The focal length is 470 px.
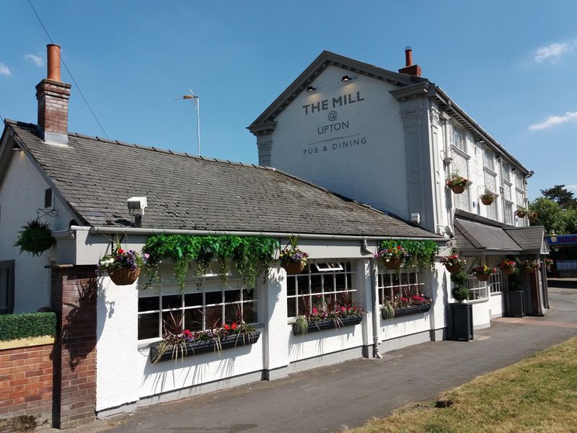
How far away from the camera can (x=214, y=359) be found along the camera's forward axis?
8664mm

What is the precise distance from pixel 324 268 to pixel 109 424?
5.78 metres

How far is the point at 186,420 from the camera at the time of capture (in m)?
7.14

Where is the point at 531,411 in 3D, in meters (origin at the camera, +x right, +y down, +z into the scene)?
(3.53, 2.83, 6.80)

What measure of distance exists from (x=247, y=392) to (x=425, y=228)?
856 centimetres

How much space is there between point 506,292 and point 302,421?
15.7 m

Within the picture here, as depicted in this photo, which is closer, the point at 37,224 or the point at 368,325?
the point at 37,224

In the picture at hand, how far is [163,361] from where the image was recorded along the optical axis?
789 cm

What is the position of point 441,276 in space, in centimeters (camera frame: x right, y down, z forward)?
(480, 186, 1469)

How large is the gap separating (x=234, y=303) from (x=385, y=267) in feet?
15.1

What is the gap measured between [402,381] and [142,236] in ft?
19.2

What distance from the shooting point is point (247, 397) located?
327 inches

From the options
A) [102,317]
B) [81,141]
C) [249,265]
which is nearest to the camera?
[102,317]

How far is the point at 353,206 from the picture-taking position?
14.8 metres

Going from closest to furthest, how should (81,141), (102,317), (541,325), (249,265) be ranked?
1. (102,317)
2. (249,265)
3. (81,141)
4. (541,325)

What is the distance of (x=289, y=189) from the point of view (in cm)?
1385

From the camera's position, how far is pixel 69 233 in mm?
6941

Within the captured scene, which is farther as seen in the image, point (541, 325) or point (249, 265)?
point (541, 325)

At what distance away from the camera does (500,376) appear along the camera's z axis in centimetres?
918

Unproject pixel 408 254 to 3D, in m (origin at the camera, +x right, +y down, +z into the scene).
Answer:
(3.17, 1.00, 12.38)

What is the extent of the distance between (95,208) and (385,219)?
9127 mm

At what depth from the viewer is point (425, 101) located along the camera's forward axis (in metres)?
15.2
